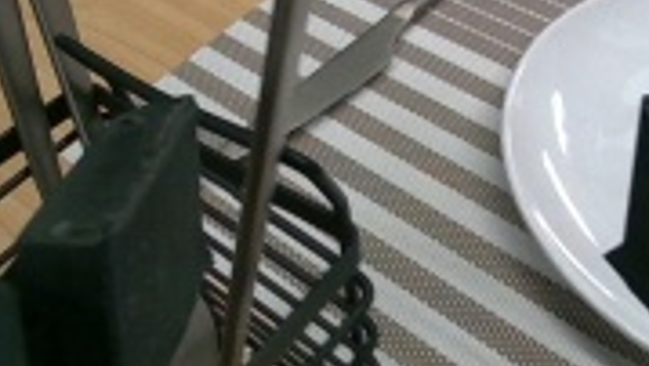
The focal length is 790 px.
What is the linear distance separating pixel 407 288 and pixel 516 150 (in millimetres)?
64

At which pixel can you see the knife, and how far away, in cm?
(389, 30), 34.8 cm

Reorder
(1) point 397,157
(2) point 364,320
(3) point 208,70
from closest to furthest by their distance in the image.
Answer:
(2) point 364,320
(1) point 397,157
(3) point 208,70

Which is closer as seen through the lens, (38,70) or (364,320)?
(364,320)

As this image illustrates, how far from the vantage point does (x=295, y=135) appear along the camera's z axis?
323 millimetres

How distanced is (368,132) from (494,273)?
0.080m

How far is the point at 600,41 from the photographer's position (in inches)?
12.70

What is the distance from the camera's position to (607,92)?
0.312 metres

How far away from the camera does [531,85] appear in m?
0.306

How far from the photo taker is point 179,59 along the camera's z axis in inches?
14.12

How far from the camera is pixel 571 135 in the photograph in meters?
0.298

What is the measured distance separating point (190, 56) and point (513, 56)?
0.476 feet

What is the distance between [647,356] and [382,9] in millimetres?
194

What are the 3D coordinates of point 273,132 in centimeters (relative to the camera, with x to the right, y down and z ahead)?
(-0.7, -0.7, 10.9)

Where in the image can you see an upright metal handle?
(295, 1)

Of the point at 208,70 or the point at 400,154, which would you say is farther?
the point at 208,70

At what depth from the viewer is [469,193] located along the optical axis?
297 millimetres

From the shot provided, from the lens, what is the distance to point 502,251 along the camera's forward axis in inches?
11.04

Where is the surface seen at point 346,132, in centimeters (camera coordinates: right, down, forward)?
(0.9, -2.1, 32.2)
